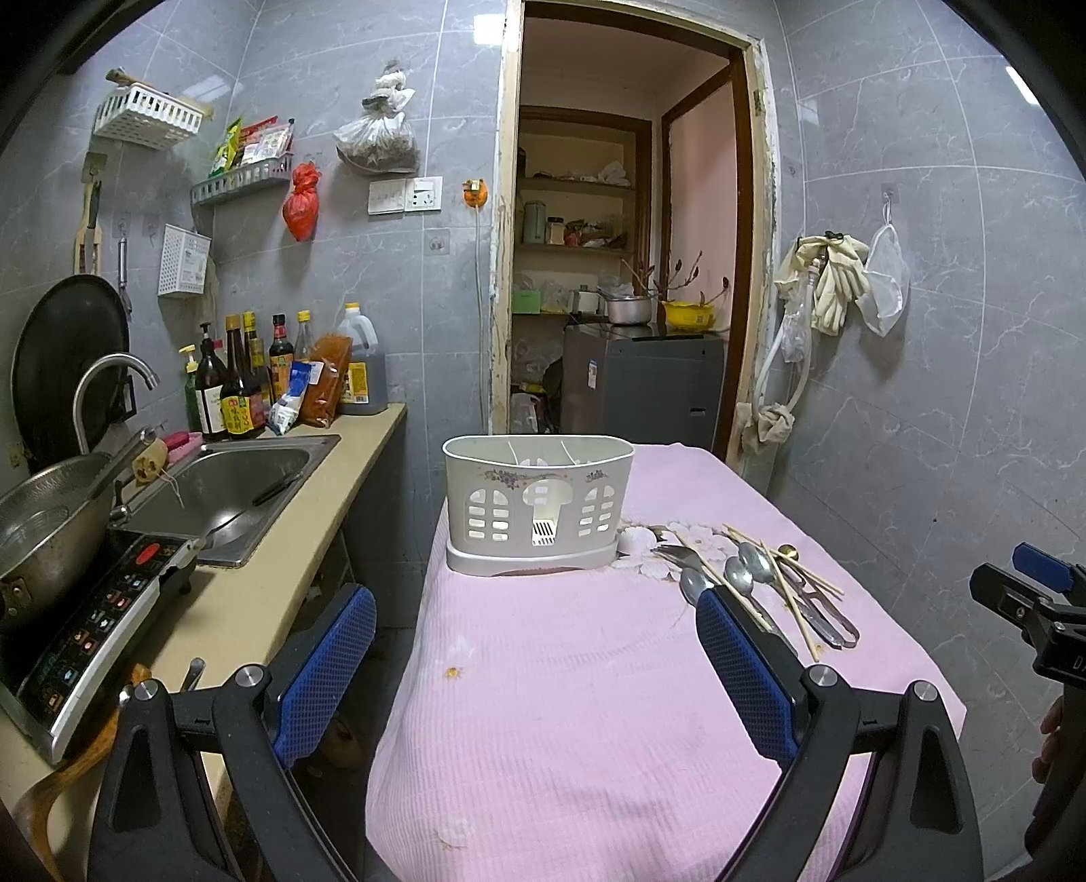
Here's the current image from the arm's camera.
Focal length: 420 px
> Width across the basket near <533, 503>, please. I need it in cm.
The basket near <533, 503>: about 17.4 centimeters.
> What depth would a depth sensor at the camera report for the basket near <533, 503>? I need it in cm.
38.8 centimeters.
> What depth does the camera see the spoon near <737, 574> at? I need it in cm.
Approximately 39.7 centimeters.
